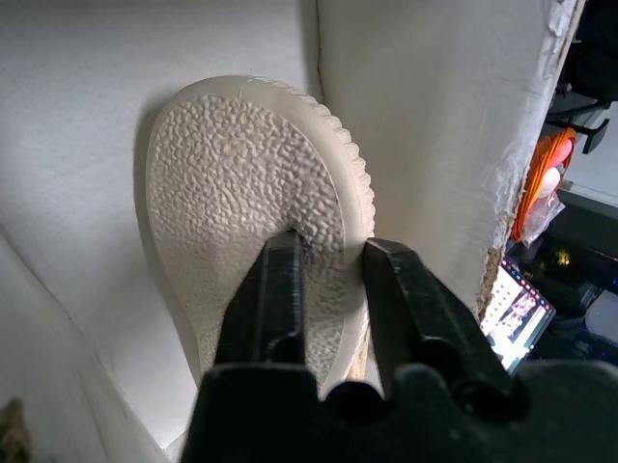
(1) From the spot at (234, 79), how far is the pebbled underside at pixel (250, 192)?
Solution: The distance of the spot at (234, 79) from the pebbled underside at pixel (250, 192) is about 3.1 centimeters.
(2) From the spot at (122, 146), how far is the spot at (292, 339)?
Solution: The distance of the spot at (122, 146) from the spot at (292, 339) is about 9.6 centimeters.
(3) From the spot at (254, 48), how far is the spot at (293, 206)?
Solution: The distance of the spot at (254, 48) from the spot at (293, 206) is about 8.0 centimeters.
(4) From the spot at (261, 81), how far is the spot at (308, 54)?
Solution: The distance of the spot at (261, 81) from the spot at (308, 54) is about 7.4 centimeters.
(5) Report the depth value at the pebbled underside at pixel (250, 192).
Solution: The camera is separated from the pebbled underside at pixel (250, 192) by 10.8 centimeters.
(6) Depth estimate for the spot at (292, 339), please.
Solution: The distance from the camera to the spot at (292, 339) is 6.6 centimeters.
